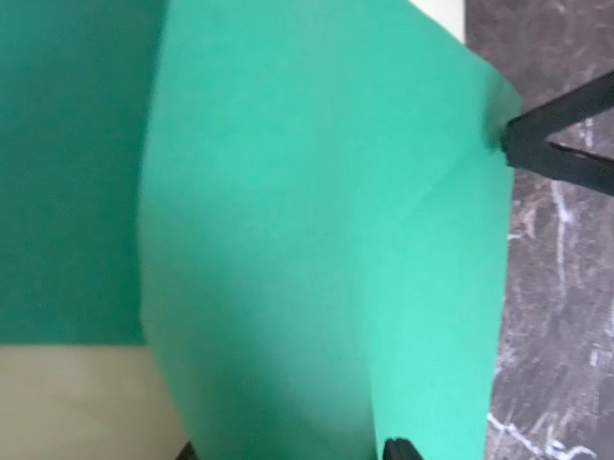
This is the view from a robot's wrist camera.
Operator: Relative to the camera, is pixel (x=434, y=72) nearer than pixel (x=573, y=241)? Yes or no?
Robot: yes
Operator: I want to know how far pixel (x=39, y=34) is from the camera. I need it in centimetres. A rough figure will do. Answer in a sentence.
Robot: Pixel (x=39, y=34) lies at roughly 7 centimeters from the camera.
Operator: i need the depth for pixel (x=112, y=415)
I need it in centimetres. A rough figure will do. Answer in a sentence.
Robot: The depth at pixel (x=112, y=415) is 8 centimeters.
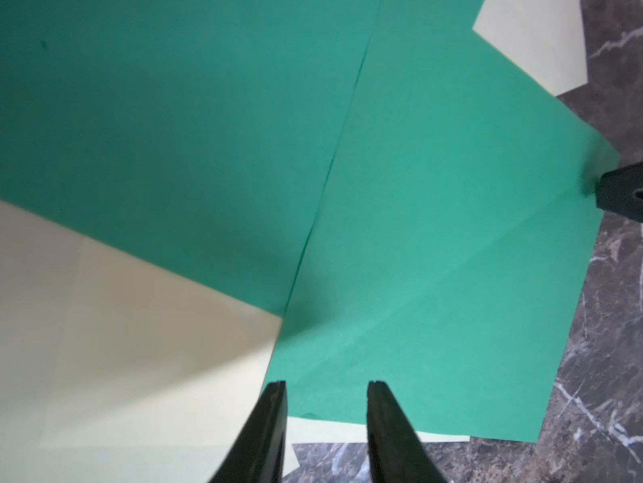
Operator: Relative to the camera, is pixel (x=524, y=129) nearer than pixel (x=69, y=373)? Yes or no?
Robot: no
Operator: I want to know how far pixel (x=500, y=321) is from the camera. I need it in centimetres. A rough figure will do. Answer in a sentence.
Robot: Pixel (x=500, y=321) lies at roughly 16 centimeters from the camera.
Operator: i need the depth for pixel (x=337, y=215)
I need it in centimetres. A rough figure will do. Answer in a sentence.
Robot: The depth at pixel (x=337, y=215) is 12 centimeters.
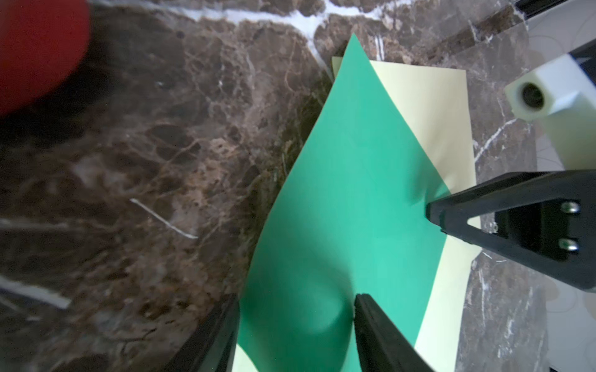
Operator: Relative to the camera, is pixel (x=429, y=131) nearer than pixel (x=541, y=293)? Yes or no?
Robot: yes
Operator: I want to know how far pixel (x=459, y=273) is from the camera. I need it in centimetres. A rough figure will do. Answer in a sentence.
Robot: Pixel (x=459, y=273) lies at roughly 22 centimeters from the camera.
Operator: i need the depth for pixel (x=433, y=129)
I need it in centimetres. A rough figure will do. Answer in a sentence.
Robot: The depth at pixel (x=433, y=129) is 19 centimeters.
